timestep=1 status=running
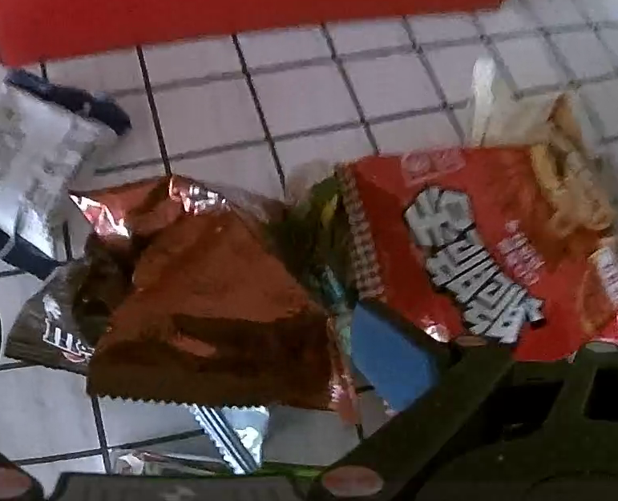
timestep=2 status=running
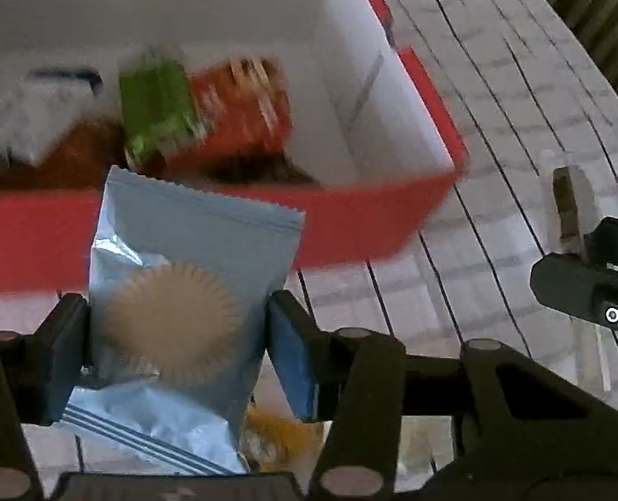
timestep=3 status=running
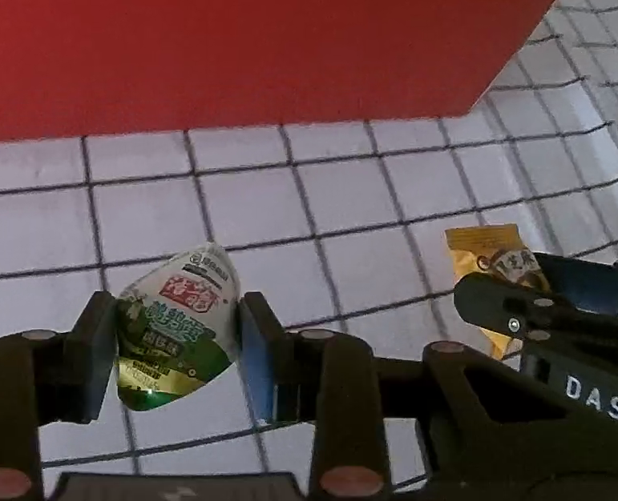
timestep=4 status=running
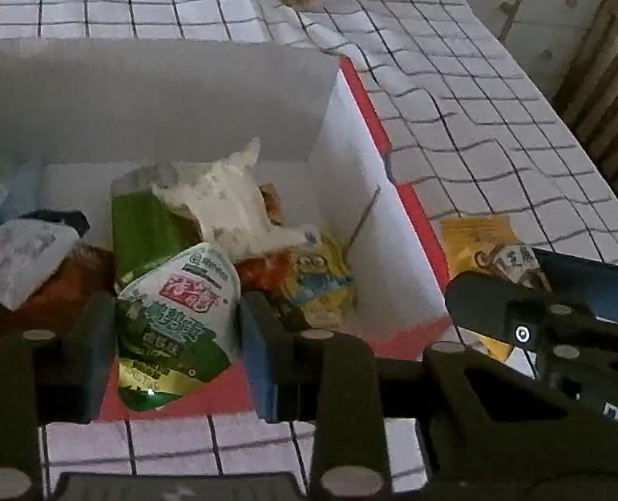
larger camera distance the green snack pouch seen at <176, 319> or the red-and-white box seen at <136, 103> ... red-and-white box
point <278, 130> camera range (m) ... 0.455
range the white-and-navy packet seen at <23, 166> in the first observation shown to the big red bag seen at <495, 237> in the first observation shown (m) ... 0.186
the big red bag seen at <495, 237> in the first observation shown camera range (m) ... 0.212
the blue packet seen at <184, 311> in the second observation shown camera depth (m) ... 0.144
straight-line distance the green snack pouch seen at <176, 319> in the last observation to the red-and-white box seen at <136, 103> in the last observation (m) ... 0.289
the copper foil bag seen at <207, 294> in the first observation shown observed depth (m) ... 0.170
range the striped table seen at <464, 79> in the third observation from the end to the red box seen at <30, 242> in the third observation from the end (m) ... 0.404
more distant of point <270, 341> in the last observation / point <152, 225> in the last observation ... point <152, 225> in the last observation
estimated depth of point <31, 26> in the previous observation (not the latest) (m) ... 0.179
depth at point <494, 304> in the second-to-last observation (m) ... 0.215
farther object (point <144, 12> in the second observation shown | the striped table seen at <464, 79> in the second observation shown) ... striped table seen at <464, 79> in the second observation shown
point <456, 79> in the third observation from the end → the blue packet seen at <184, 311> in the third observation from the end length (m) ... 0.438
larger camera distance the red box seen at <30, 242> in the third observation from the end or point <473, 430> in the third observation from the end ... red box seen at <30, 242> in the third observation from the end
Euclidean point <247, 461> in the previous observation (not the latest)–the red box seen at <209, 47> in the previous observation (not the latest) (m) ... 0.161
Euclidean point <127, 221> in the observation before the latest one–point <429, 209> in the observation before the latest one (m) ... 0.149
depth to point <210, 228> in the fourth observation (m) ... 0.329
